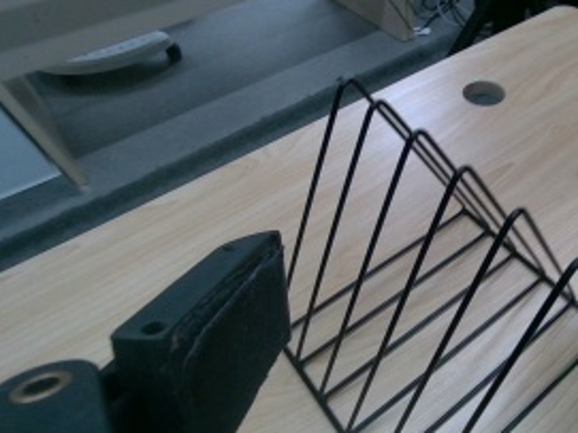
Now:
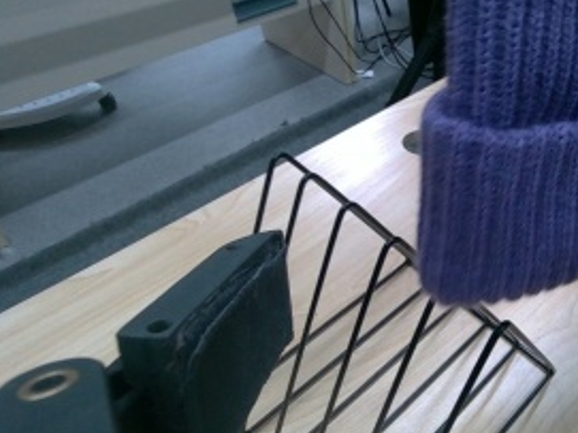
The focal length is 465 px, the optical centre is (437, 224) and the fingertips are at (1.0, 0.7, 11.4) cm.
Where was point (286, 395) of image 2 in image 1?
[341, 329]
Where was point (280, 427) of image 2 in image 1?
[333, 360]
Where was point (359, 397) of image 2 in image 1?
[412, 338]
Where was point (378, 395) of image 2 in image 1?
[431, 337]
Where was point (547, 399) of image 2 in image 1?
out of view
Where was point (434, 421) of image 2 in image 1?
[485, 367]
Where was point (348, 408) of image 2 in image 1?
[400, 348]
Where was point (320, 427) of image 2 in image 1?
[373, 363]
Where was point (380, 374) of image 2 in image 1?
[435, 316]
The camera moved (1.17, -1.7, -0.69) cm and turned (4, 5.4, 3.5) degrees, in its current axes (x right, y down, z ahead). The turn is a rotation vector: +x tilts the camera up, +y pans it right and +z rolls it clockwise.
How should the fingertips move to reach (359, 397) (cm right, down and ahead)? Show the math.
Match in image 1: (412, 338)
Lens distortion: small
Corrected for the turn = (412, 338) rotated by (-4, -5.4, -3.5) degrees = (375, 377)
Shift in y = 377 - 397 = -20 px
Pixels from centre = 377 - 224 = 153 px
Depth = (focal length * move down - pixels from centre * move ahead) / shift = (465 * (-1.7) - 153 * (-0.69)) / (-20) = (-790.5 - (-105.57)) / (-20) = -684.93 / (-20) = 34.2 cm
Right of the camera = (x - centre x) * depth / focal length = (359 - 437) * 34.2 / 465 = -5.7 cm
Down from the camera = (y - centre y) * depth / focal length = (397 - 224) * 34.2 / 465 = 12.7 cm
From the fingertips = (right, down, depth) - fingertips = (-5.7, 12.7, 34.2) - (1.0, 0.7, 11.4) = (-6.7, 12.0, 22.8) cm
Between the fingers? no
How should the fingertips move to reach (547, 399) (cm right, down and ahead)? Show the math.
Match in image 1: out of view, so can't triangulate
Depth ~ 33.8 cm
Right of the camera ~ 8.0 cm
Down from the camera ~ 12.9 cm
From the fingertips = (right, down, depth) - fingertips = (8.0, 12.9, 33.8) - (1.0, 0.7, 11.4) = (7.0, 12.2, 22.4) cm
Between the fingers? no
